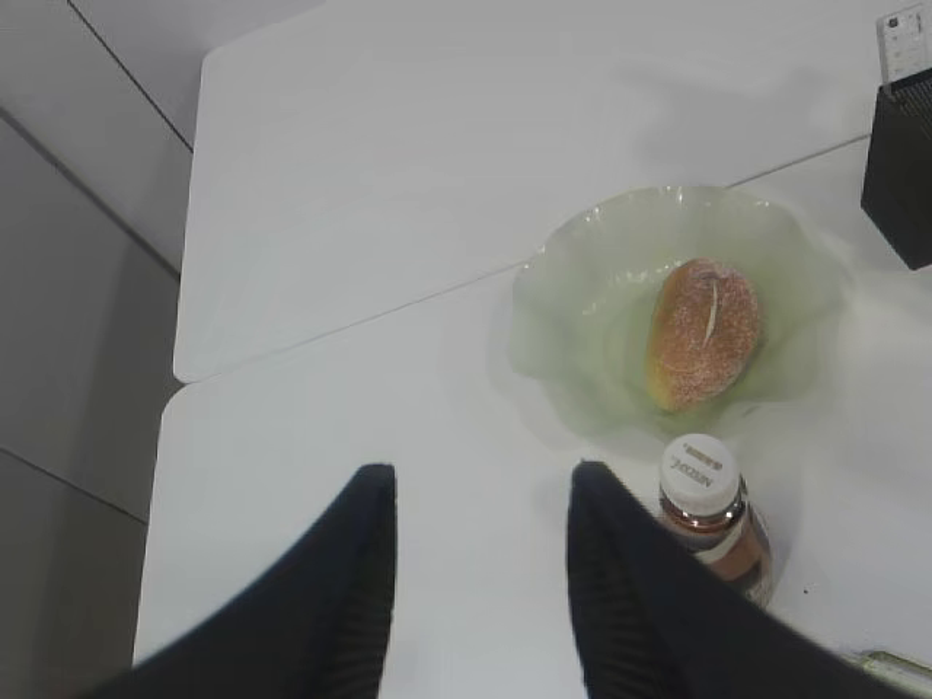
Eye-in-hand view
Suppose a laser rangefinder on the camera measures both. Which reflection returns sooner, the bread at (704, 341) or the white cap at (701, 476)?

The white cap

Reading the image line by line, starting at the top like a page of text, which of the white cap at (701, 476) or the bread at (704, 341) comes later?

The white cap

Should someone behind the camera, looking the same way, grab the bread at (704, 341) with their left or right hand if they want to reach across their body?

Left

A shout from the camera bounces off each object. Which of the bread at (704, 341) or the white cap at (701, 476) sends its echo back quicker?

The white cap

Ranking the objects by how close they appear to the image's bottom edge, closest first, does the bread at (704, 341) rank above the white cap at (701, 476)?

No

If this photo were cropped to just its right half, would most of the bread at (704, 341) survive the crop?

Yes

